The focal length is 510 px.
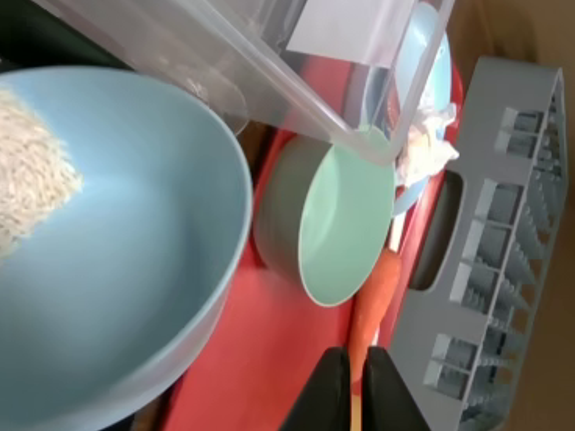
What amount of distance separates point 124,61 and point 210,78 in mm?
37

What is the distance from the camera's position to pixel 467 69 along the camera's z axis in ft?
1.926

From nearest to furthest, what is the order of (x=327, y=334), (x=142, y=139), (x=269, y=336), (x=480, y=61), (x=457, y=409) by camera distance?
(x=142, y=139) < (x=269, y=336) < (x=327, y=334) < (x=457, y=409) < (x=480, y=61)

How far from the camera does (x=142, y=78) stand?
0.599 feet

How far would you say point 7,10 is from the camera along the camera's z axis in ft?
0.575

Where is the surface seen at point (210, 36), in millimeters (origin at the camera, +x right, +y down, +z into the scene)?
(-20, -47, 136)

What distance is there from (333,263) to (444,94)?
225 mm

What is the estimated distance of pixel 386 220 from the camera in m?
0.370

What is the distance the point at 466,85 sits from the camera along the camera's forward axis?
1.956 feet

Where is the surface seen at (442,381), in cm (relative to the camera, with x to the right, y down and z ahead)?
(16.9, 18.0, 53.8)

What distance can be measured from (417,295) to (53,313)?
45.4 centimetres

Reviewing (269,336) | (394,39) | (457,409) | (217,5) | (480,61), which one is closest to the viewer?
(217,5)

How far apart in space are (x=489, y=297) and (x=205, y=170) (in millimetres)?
446

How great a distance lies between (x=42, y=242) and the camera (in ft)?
0.641

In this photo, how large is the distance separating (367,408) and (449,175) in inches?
22.05

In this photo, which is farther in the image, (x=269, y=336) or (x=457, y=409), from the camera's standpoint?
(x=457, y=409)

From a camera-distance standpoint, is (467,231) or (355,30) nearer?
(355,30)

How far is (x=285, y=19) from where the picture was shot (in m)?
0.269

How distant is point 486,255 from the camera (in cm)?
55.3

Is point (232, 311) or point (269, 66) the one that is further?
point (232, 311)

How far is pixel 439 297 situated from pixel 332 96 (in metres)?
0.383

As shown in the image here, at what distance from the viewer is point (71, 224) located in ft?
0.655

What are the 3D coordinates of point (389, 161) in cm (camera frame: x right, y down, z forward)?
(4.5, -2.3, 21.5)
